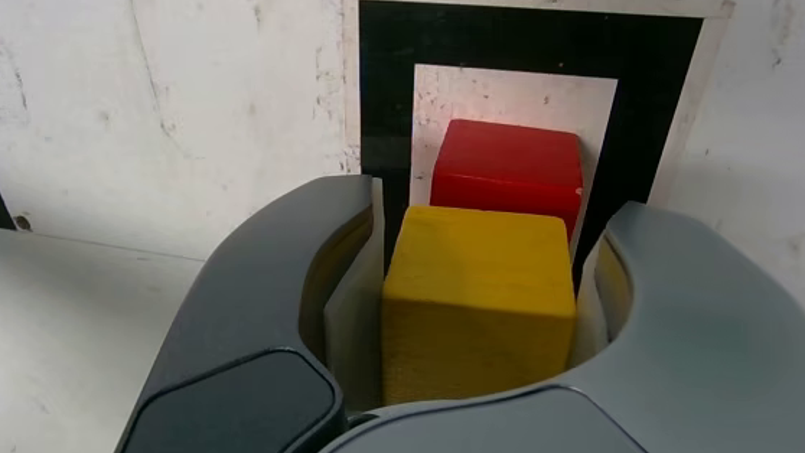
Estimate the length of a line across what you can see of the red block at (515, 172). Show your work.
Physical size ≈ 4.0 cm
Edge pixels: (439, 153), (582, 189)
Size in the image = √((582 − 439)² + (189 − 153)²) = 147 px
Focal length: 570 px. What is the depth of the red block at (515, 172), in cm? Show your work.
Distance = focal length × physical size ÷ size in the image = 570 × 4.0 ÷ 147 = 15.5 cm
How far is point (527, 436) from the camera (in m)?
0.06
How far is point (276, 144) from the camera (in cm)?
20.4
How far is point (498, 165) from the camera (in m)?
0.15
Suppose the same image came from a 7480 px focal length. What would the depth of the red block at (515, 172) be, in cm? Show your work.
Distance = focal length × physical size ÷ size in the image = 7480 × 4.0 ÷ 147 = 203.5 cm
